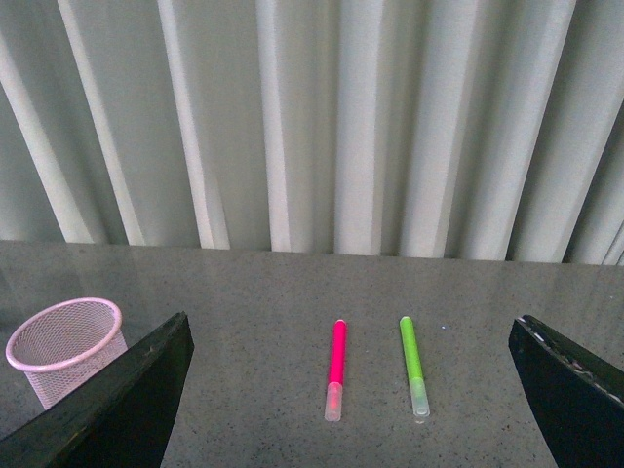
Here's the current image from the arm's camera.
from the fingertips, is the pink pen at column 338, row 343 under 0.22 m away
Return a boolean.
false

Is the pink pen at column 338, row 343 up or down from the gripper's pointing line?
down

